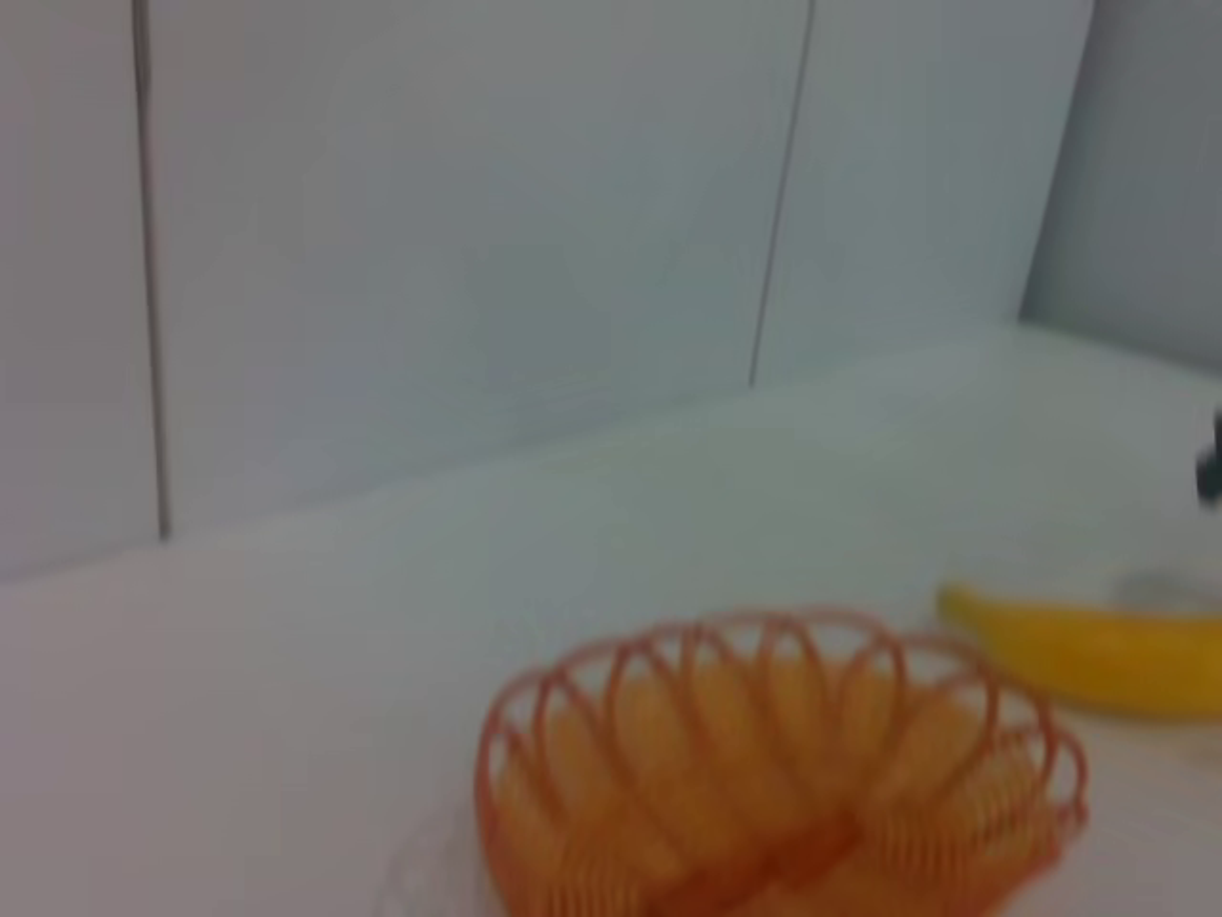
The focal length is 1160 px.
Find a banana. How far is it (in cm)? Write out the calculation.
Position in the image: (1106, 660)
Opposite edges: (1074, 706), (1085, 607)
Size in the image = sqrt((1085 - 1074)^2 + (706 - 607)^2) = 100 px
Physical size ≈ 3.6 cm
Distance = focal length * physical size / size in the image = 1160 * 3.6 / 100 = 41.8 cm
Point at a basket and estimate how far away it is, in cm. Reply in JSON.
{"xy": [762, 784], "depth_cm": 33.8}
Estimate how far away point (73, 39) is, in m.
0.377
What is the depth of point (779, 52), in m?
0.619
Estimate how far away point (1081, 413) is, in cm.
73.6
